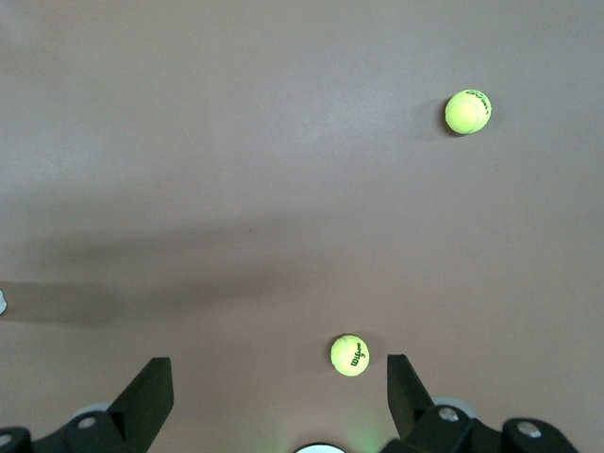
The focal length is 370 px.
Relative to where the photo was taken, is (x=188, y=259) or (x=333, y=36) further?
(x=188, y=259)

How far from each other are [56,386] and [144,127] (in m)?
0.526

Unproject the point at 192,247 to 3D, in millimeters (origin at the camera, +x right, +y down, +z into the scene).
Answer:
(-199, 35, 648)

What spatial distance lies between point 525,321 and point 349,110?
1.657ft

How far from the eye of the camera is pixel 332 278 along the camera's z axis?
0.660 m

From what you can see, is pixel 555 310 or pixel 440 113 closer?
pixel 440 113

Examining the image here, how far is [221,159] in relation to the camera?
0.619m

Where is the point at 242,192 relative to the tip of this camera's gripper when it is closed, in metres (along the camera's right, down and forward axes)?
(-0.096, -0.120, 0.466)

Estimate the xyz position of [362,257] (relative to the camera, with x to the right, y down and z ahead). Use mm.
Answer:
(105, 52, 652)

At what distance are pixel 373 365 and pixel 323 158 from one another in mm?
400

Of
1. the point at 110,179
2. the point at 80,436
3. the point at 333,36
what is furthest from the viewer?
the point at 110,179

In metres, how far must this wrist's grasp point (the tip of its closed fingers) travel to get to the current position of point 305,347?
0.547

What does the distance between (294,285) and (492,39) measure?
52.5cm

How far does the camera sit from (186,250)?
2.128 feet

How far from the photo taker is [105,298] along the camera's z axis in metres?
0.665

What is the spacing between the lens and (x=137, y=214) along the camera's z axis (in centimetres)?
63.6

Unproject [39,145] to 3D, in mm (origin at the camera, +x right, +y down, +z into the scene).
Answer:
(-449, -139, 613)

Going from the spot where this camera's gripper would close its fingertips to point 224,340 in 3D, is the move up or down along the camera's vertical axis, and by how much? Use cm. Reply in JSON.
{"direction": "down", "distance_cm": 15.0}

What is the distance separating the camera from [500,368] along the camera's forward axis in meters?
0.695

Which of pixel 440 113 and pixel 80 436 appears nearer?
pixel 80 436

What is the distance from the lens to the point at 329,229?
2.109 feet

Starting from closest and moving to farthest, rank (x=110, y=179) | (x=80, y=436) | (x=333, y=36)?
(x=80, y=436) → (x=333, y=36) → (x=110, y=179)

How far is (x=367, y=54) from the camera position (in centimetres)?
58.8

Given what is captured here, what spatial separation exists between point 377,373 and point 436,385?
118mm

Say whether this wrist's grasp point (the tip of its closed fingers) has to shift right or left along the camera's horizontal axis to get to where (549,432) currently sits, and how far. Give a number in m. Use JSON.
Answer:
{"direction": "right", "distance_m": 0.074}

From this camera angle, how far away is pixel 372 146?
2.021 ft

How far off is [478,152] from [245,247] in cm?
43.2
